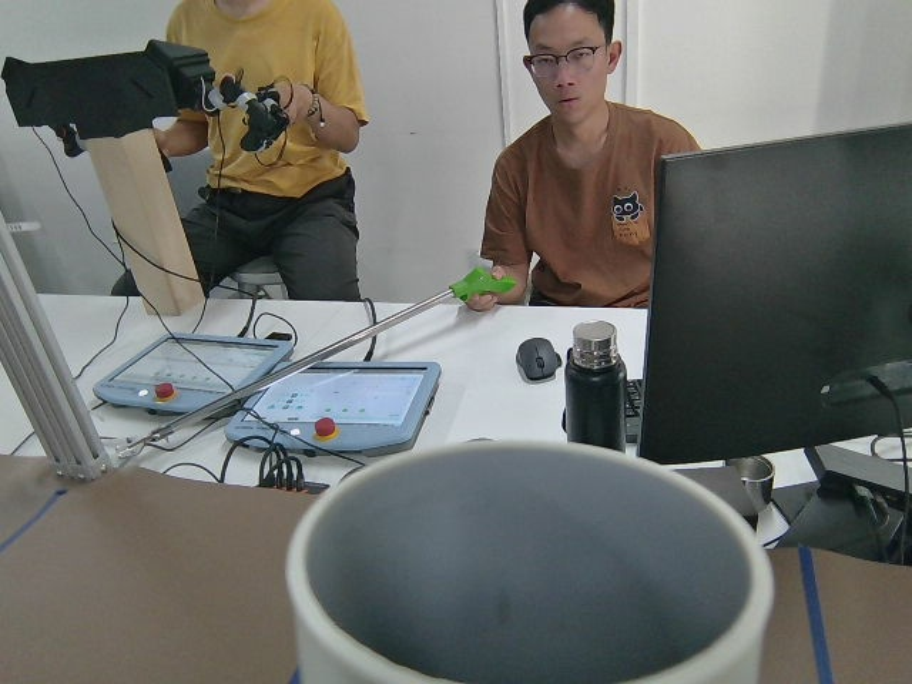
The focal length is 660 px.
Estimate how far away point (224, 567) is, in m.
0.650
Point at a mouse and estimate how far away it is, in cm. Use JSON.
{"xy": [536, 356], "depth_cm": 109.2}
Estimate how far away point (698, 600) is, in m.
0.130
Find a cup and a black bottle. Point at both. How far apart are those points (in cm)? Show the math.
Cup: at (479, 562), depth ≈ 15.5 cm
Black bottle: at (596, 371), depth ≈ 73.8 cm
Gap across the image ≈ 15.1 cm
Depth gap = 73.8 - 15.5 = 58.3 cm
Straight-line distance = √(gap across the image² + depth gap²) = √(15.1² + 58.3²) = 60.2 cm
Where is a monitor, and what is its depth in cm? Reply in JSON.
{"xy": [780, 305], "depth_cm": 57.6}
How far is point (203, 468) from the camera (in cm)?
95.4
